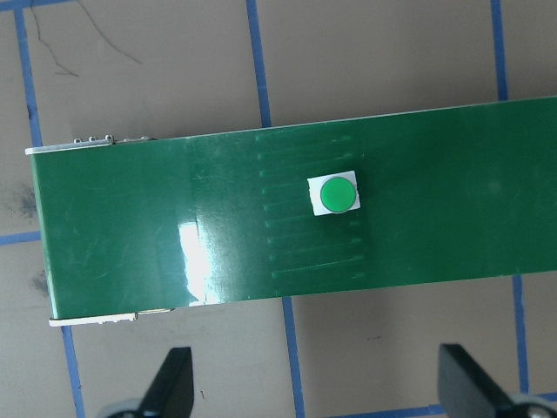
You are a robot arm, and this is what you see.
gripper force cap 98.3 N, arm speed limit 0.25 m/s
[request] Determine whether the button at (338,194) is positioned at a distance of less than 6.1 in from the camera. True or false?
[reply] false
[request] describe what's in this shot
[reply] A long glossy green panel with a round green piece on a white square lies on a grey-beige surface marked with blue lines, with dark gripper tips at the bottom edge.
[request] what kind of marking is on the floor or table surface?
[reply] a grid of blue lines
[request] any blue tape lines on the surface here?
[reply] Yes, blue lines run across the surface.
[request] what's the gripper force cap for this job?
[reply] The gripper force cap is 98.3 N.
